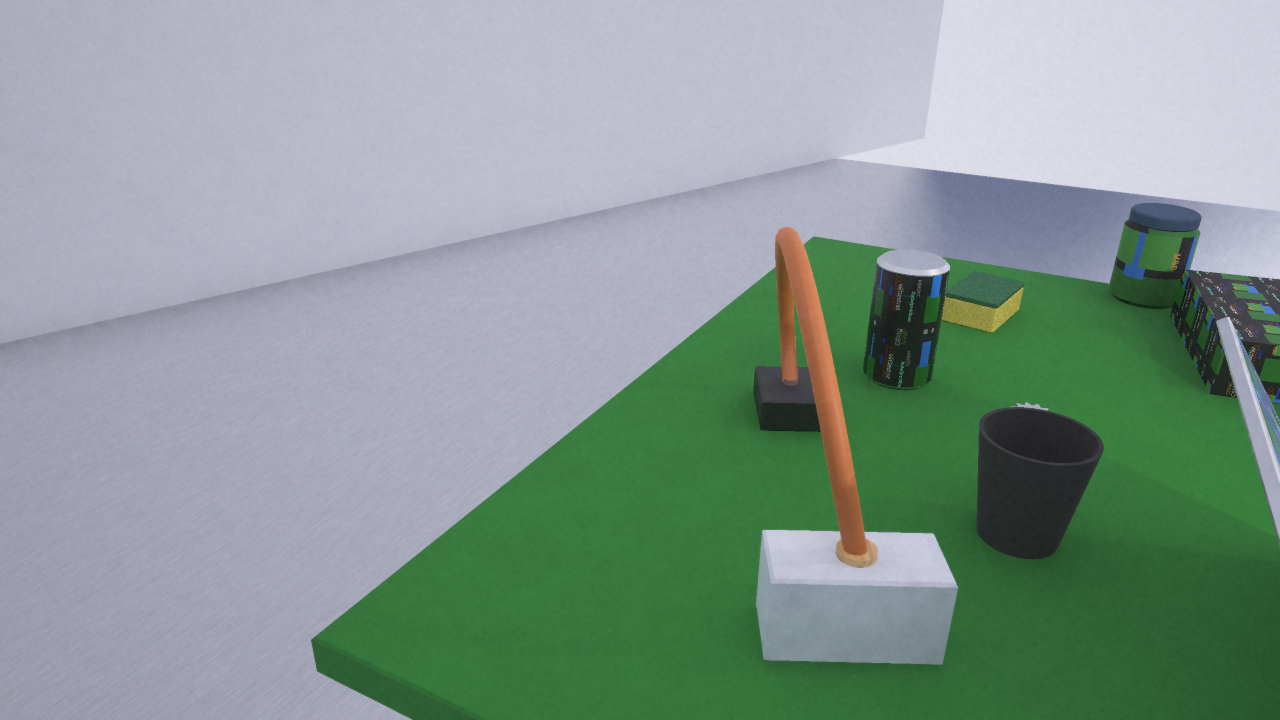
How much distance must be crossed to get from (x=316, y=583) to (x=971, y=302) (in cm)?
142.0

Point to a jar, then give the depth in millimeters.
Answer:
(1154, 254), 1023 millimeters

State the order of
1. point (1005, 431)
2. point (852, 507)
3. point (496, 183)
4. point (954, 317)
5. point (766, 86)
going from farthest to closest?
point (766, 86)
point (496, 183)
point (954, 317)
point (1005, 431)
point (852, 507)

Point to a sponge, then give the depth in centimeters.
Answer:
(982, 301), 97.5 centimeters

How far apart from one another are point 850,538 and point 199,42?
311.6 cm

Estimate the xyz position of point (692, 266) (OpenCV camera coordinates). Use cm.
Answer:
(21.1, -37.6, 358.9)

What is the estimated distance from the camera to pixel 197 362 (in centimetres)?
274.8

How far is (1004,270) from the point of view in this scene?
1170mm

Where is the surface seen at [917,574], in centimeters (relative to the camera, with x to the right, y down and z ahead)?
(15.9, 12.3, 51.3)

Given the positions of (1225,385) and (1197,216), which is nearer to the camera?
(1225,385)

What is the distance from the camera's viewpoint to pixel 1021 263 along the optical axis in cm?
365.8

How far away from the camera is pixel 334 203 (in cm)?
342.9

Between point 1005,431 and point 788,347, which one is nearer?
point 1005,431

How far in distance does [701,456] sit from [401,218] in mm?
3135

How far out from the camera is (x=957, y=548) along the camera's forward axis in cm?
63.5

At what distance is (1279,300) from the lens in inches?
36.16

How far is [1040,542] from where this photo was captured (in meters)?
0.616

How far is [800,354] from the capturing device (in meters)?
0.928

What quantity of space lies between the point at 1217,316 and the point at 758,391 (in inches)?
18.61
